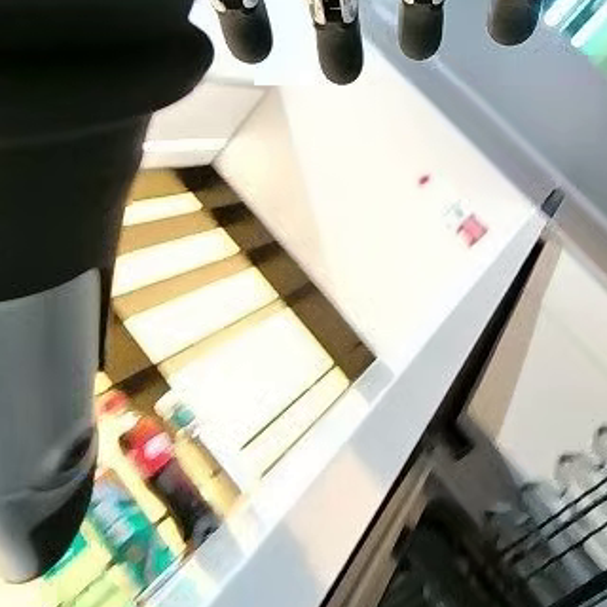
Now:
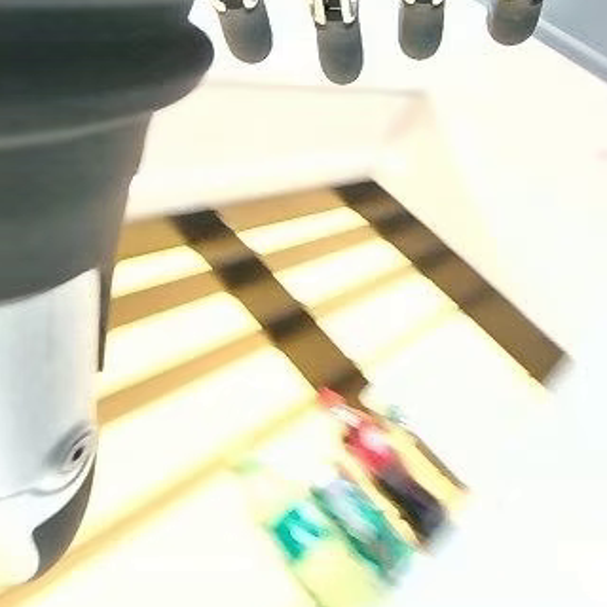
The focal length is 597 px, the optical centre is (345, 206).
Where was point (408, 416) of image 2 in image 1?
[206, 410]
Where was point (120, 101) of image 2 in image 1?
on the gripper
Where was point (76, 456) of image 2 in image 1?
on the gripper
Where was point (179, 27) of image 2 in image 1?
on the gripper
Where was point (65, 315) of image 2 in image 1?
on the gripper
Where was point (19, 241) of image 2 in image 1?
on the gripper
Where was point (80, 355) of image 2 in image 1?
on the gripper
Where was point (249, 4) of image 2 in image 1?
on the gripper
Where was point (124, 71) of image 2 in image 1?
on the gripper
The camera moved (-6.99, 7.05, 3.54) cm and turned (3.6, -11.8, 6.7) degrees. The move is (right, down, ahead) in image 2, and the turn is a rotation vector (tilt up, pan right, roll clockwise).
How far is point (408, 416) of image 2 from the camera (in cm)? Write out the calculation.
Same point in image 1: (206, 410)
Lens distortion: small
Without the rotation = (206, 410) rotated by (-3.6, 11.8, -6.7) degrees = (356, 456)
Disparity in x = 356 - 408 = -52 px
Pixels from centre = 356 - 345 = 11 px
Depth = (focal length * move right - pixels from centre * move ahead) / disparity = (597 * (-6.99) - 11 * 3.54) / (-52) = (-4173.03 - 38.94) / (-52) = -4211.97 / (-52) = 81.0 cm
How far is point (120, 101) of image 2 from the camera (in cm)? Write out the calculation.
Same point in image 1: it moves with the camera, so can't triangulate
Depth by eye: about 6.2 cm
